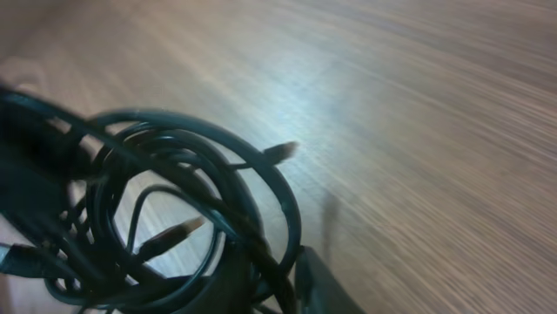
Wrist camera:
Query: I want the depth gap: how far behind point (372, 182) is point (113, 74)?
Result: About 7.4 inches.
Query: I want the depth gap: how far behind point (542, 107) is point (385, 66)?
Result: About 2.2 inches.
Query: I want the depth gap: how far behind point (517, 283) is point (93, 31)?
Result: About 12.3 inches.
Query: how far is it point (385, 66) to point (93, 31)
Result: They're about 19.2 inches apart.
Query: Next, the distance between point (498, 99) and point (113, 74).
Result: Best guess: 17.9 inches.
Query: Distance of point (498, 99) from the lens?
Result: 8.2 inches.
Query: How far is point (542, 107) located from point (372, 182)?
Result: About 5.0 inches.
